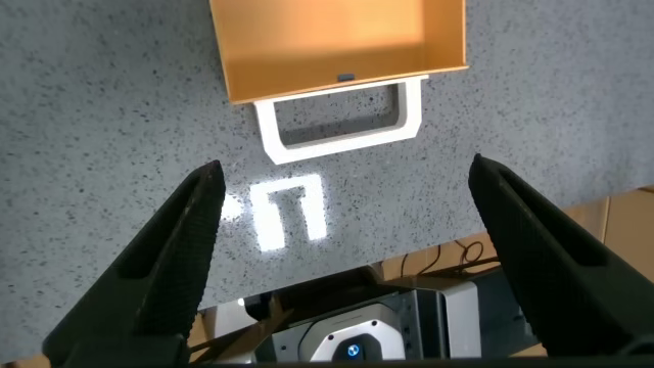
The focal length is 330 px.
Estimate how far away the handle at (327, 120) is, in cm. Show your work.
True size ~ 14.5 cm
Opposite edges: (262, 133), (420, 104)
Size in the image = sqrt((420 - 262)**2 + (133 - 104)**2) = 161 px
Depth = focal length * true size / size in the image = 330 * 14.5 / 161 = 29.7 cm
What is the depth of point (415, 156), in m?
0.351
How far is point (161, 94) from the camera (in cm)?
27.1
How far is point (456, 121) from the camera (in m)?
0.353
